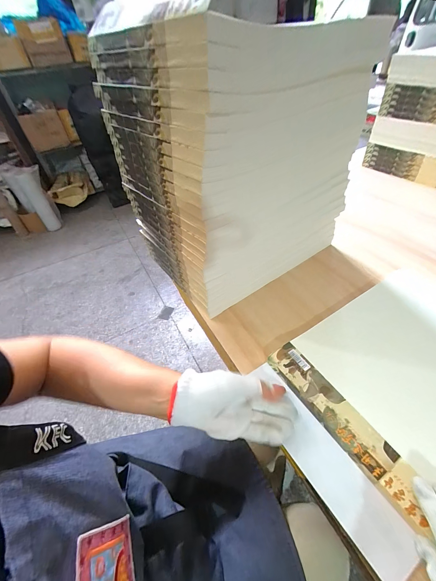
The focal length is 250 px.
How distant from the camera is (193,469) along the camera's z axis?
1.472 ft

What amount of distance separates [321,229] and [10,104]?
8.478ft

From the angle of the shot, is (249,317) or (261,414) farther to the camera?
(249,317)

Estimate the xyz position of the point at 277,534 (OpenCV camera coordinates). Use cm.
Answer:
(9.2, 38.2, 38.6)

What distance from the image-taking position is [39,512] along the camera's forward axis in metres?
0.18

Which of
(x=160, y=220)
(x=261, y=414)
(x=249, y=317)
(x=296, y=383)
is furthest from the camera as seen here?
(x=249, y=317)

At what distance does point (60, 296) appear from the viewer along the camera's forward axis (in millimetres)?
1754

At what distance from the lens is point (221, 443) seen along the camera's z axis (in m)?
0.47

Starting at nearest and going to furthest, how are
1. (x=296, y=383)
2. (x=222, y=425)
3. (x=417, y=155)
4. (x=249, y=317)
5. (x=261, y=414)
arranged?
(x=222, y=425)
(x=261, y=414)
(x=296, y=383)
(x=249, y=317)
(x=417, y=155)

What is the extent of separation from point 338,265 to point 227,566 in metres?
0.57

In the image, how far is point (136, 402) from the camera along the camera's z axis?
0.30m

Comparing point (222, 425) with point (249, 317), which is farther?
point (249, 317)

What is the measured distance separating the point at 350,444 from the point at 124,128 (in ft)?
1.77

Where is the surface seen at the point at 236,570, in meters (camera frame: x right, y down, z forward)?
(0.026, 0.408, 0.361)

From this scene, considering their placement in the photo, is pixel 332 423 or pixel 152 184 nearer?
pixel 332 423

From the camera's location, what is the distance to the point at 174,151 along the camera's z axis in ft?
1.04

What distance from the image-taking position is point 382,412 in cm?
34.7

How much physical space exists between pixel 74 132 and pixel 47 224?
792 mm

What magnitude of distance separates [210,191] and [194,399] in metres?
0.25

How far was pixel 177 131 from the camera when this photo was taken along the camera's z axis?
0.988ft

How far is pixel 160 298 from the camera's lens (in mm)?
1634

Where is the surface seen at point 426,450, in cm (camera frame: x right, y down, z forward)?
(26.4, 20.2, 30.9)

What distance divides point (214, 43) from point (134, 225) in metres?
2.08
